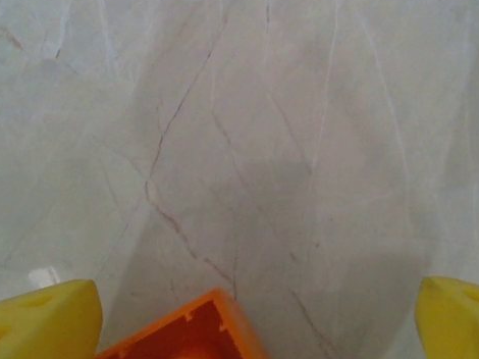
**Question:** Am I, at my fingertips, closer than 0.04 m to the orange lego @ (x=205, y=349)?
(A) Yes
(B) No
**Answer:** A

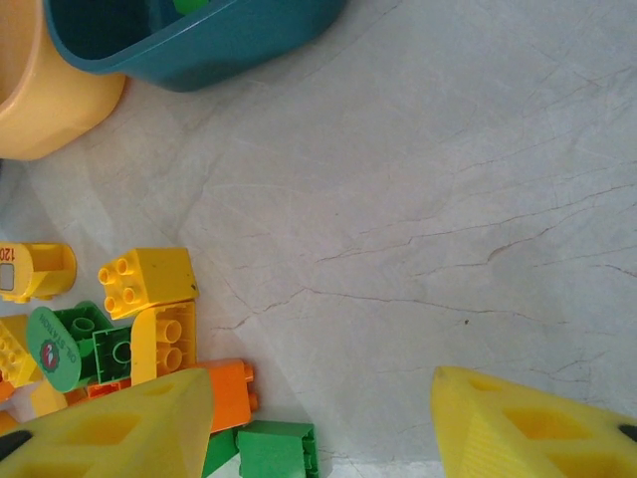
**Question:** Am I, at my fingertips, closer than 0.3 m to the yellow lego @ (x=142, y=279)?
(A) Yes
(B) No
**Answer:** A

